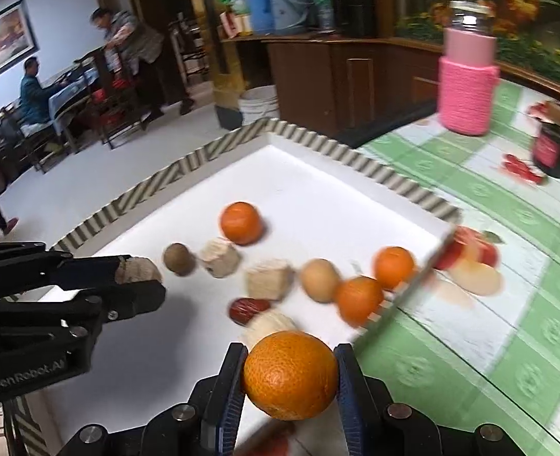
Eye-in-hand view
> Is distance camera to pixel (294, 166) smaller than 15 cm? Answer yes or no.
No.
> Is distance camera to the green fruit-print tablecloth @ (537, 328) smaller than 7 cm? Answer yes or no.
No.
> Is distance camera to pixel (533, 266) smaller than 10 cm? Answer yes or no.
No.
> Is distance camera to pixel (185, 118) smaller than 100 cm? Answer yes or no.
No.
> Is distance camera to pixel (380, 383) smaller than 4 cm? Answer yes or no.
No.
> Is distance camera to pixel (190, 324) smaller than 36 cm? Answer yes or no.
Yes.
